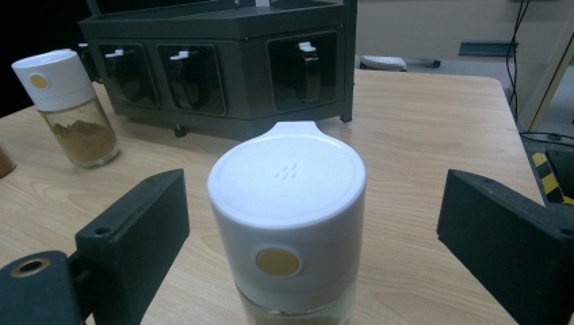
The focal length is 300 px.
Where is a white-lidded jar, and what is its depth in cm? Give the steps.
Pixel: (50, 72)
Edge pixels: (47, 120), (94, 92)
Span in the image = √((94 − 47)² + (120 − 92)²) = 55 px
Real span ≈ 6.1 cm
Distance from the camera = focal length × real span ÷ span in the image = 300 × 6.1 ÷ 55 = 33.3 cm
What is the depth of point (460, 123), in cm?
39.6
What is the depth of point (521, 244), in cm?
6.9
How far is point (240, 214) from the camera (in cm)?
9.9
